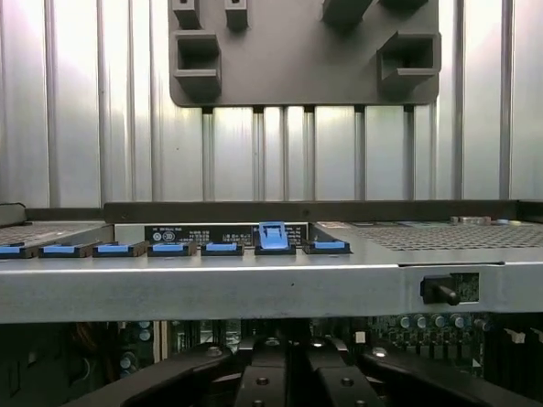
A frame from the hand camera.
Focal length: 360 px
Let me know the depth of the surface at <303, 1>. In millimeters, please. Return JSON.
Answer:
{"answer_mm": 276}
Report the depth value at the surface at <316, 296>. In millimeters, please. Return JSON.
Answer:
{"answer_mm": 116}
For this image, determine the depth of the surface at <324, 73>. In millimeters, please. Return JSON.
Answer:
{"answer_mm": 279}
What's the range from the camera to the surface at <241, 44> in millimeters? Return JSON.
Answer:
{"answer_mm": 274}
What's the as-the-crow-flies distance from the surface at <324, 73> to the surface at <316, 296> in millimeters? Return JSON.
Answer:
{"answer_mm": 210}
Can you tell how far the surface at <389, 320> is from the camera in millimeters? Return JSON.
Answer:
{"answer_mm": 271}
Work out how far the surface at <514, 322> is from the surface at <241, 44>. In millimeters, please. Return JSON.
Answer:
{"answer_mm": 294}
what is distance of the surface at <514, 322> to the camera
In millimeters, please. Return JSON.
Answer:
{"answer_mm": 270}
